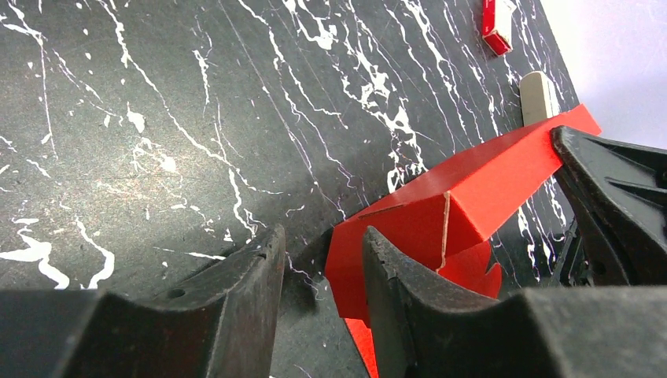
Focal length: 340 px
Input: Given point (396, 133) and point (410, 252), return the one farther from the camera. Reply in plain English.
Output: Between point (396, 133) and point (410, 252), the one lying at greater depth is point (396, 133).
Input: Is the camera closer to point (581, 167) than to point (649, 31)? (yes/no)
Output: Yes.
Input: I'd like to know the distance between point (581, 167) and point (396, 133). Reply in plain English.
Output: The real-world distance between point (581, 167) and point (396, 133) is approximately 11.6 cm.
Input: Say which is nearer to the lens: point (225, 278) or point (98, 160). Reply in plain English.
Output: In the depth comparison of point (225, 278) and point (98, 160), the closer one is point (225, 278).
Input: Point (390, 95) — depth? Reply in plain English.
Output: The camera depth at point (390, 95) is 25.7 cm.
